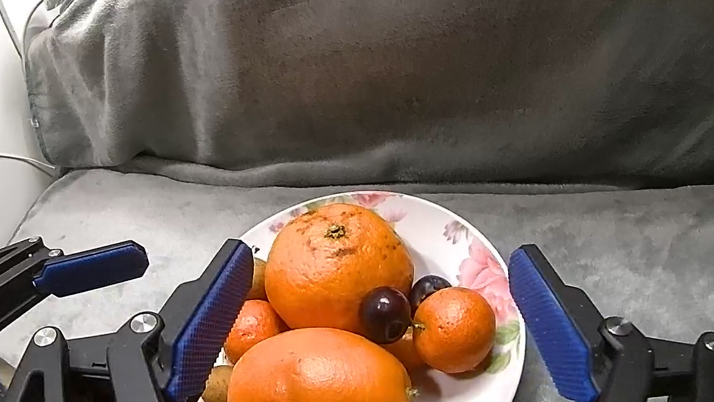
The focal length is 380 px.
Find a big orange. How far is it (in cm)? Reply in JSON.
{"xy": [338, 267], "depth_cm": 15.9}
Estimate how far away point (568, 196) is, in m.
0.23
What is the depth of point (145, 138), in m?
0.34
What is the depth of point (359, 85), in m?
0.23
